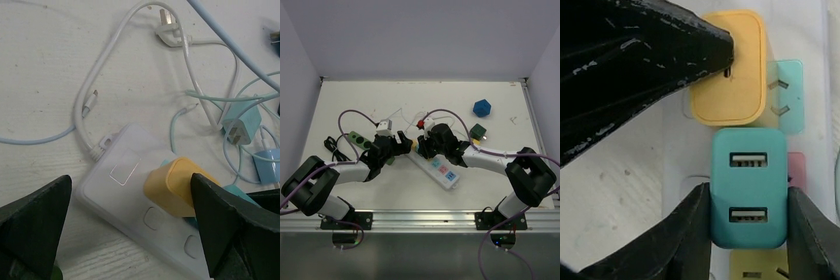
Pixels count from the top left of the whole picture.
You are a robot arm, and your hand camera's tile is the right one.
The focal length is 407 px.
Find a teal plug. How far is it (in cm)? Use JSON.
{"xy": [746, 164], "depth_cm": 13.3}
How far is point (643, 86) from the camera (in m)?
0.123
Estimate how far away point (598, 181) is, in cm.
22.9
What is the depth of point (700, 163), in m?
0.189
